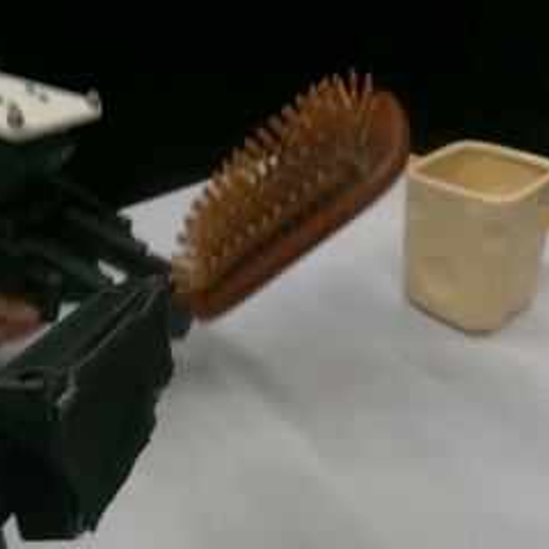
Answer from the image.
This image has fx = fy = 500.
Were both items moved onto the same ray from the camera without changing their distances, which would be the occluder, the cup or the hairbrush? The hairbrush.
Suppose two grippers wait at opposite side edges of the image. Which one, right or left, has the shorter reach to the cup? Right.
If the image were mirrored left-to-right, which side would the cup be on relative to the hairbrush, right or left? Left.
